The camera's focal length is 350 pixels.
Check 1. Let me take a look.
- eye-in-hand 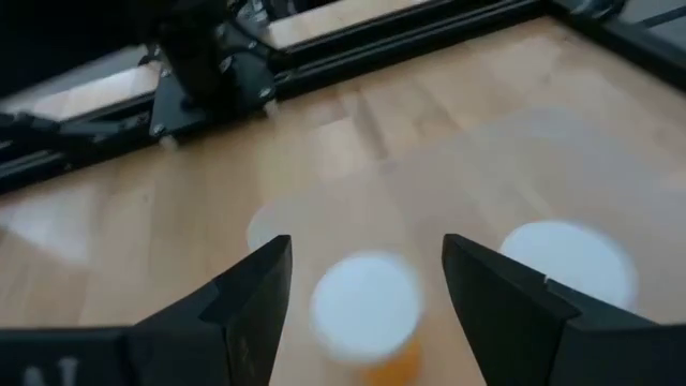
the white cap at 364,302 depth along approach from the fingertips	1.1 centimeters.
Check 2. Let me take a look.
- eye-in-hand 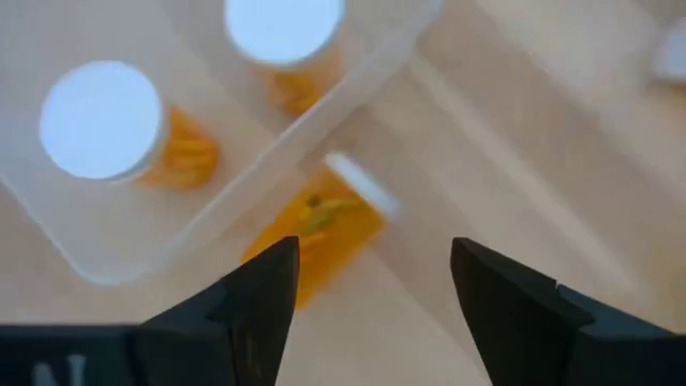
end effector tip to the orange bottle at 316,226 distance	5.4 centimeters.
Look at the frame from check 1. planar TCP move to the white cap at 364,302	Left: 0.2 centimeters, down: 2.8 centimeters.
